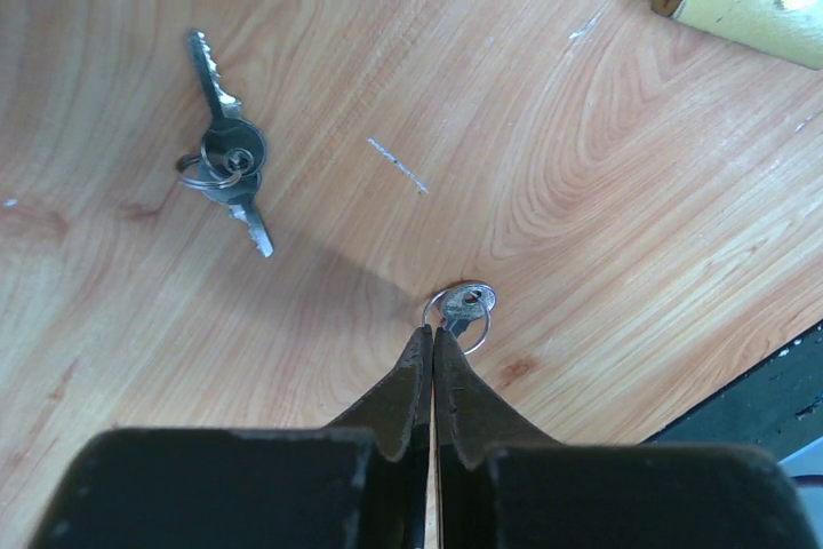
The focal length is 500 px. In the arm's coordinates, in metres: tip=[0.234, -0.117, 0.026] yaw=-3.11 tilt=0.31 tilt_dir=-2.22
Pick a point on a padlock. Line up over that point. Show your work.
Padlock: at (798, 29)
Spot straight below the gripper: (423, 298)
Gap right in the image ~ 0.086 m
Gap up in the image ~ 0.082 m
Image right, in the arm's axes = (cos(yaw), sin(yaw)) = (cos(-3.11), sin(-3.11)) = (-1.000, -0.032)
Image up, in the arm's axes = (-sin(yaw), cos(yaw)) = (0.032, -1.000)
Move = gap right * image right + gap up * image up = 0.086 * (-1.000, -0.032) + 0.082 * (0.032, -1.000) = (-0.083, -0.085) m
New position = tip + move = (0.234, -0.117) + (-0.083, -0.085) = (0.151, -0.202) m
Distance to move = sqrt((-0.083)**2 + (-0.085)**2) = 0.119 m
Lined up already (within 0.02 m)? 0.119 >= 0.02, so no
